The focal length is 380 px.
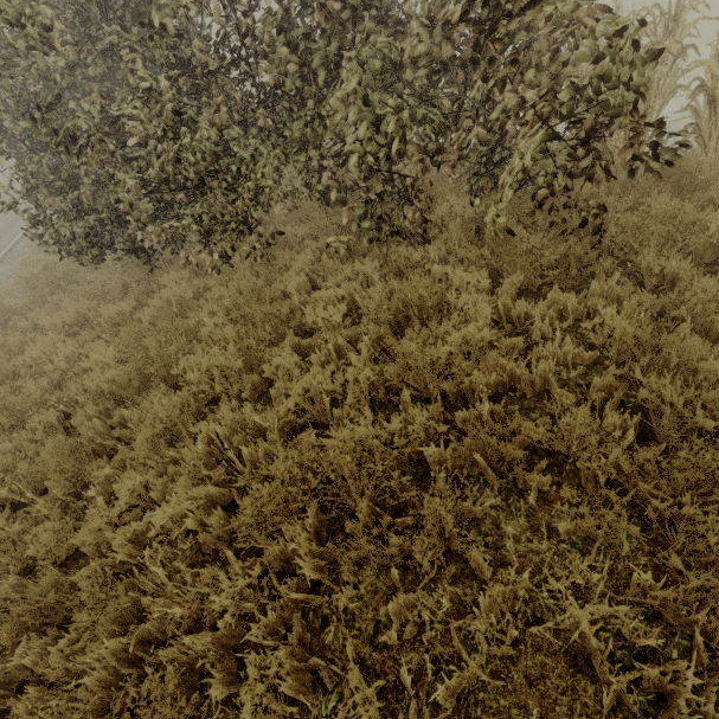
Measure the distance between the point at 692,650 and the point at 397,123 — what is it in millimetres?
5021

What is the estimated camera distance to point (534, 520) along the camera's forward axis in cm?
266

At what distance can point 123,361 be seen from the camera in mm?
5819

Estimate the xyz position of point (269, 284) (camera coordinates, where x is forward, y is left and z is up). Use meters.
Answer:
(6.29, 1.50, 1.25)

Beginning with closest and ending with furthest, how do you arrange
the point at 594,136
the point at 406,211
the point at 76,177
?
the point at 594,136 < the point at 406,211 < the point at 76,177

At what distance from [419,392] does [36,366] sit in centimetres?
670

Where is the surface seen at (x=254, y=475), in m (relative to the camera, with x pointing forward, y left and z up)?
(3.34, 0.92, -1.01)

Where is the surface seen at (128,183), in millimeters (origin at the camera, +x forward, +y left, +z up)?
(4542, 2780, 2128)

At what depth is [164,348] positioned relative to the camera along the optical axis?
4983 millimetres

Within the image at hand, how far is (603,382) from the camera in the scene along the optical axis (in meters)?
3.04

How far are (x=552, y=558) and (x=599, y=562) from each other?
29cm

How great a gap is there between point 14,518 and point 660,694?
5.73 m

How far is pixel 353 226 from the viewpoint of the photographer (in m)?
5.25

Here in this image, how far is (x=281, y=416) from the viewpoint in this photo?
385 centimetres

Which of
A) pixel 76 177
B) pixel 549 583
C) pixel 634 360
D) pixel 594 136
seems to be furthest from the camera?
pixel 76 177

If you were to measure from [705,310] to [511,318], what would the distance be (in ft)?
5.07

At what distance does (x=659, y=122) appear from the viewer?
11.4 feet

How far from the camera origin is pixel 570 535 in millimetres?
2527

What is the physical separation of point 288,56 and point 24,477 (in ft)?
18.1

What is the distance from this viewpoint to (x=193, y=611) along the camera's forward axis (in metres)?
2.71

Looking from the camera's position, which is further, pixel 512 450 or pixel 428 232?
pixel 428 232

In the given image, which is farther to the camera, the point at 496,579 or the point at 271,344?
the point at 271,344

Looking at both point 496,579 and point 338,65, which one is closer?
point 496,579
